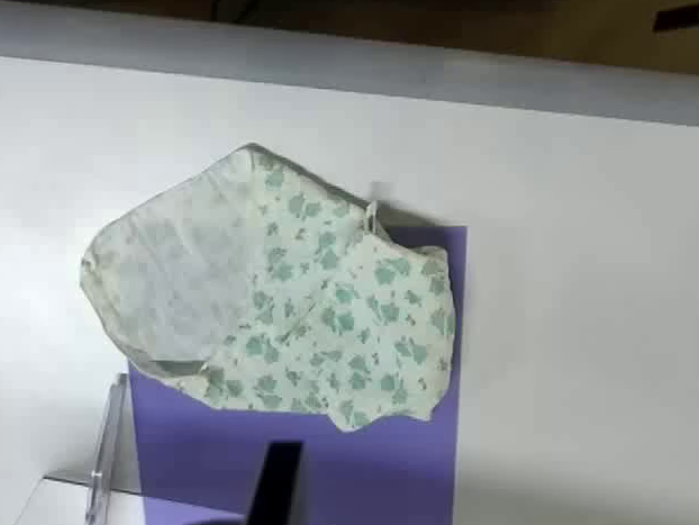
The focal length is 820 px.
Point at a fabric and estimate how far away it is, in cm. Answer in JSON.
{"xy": [269, 308], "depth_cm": 61.8}
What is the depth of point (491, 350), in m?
0.658
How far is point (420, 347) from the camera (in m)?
0.602
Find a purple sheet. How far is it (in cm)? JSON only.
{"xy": [379, 471], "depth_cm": 68.7}
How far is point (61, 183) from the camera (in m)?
0.582
